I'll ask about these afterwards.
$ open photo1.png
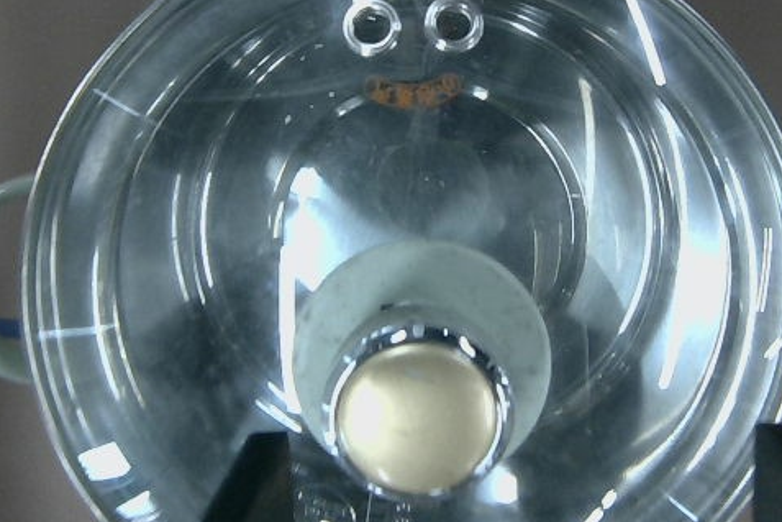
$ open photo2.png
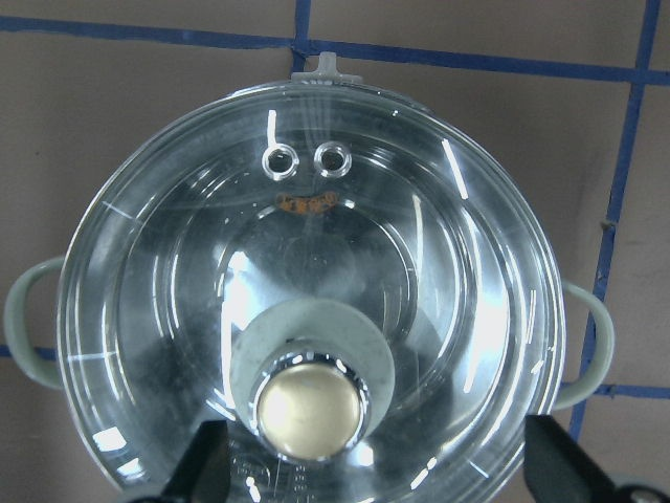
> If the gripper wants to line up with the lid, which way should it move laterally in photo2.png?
left
